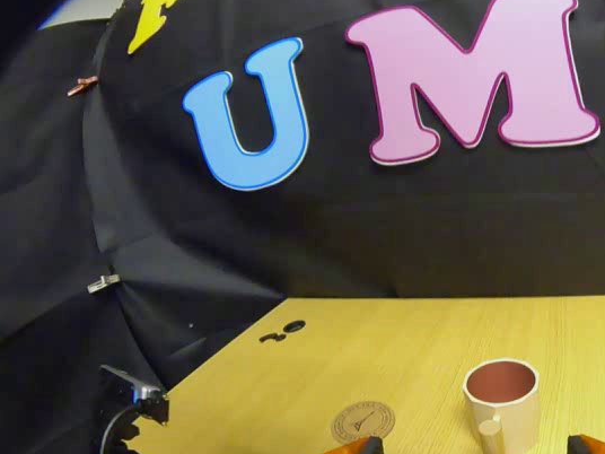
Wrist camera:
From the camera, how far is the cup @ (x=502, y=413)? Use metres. 0.240m from the camera.
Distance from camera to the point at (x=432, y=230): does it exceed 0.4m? yep
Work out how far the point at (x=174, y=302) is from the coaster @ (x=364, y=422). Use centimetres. Roughly 73.1cm in a straight line.
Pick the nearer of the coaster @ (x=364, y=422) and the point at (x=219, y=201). Pretty sure it's the coaster @ (x=364, y=422).
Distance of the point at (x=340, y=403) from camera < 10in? nope
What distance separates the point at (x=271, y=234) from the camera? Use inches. Roughly 32.0in.
